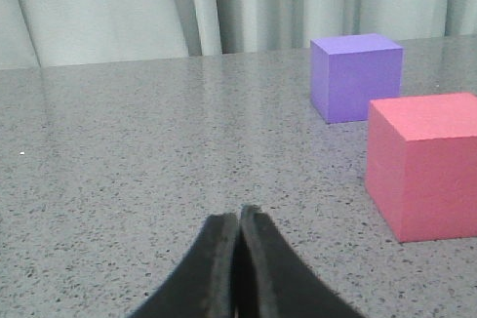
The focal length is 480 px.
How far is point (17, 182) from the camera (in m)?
0.339
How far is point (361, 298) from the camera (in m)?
0.216
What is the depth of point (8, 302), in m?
0.228
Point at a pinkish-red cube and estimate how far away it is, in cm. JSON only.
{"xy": [447, 156], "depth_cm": 23.1}
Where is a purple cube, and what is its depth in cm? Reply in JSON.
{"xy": [356, 68], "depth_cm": 38.4}
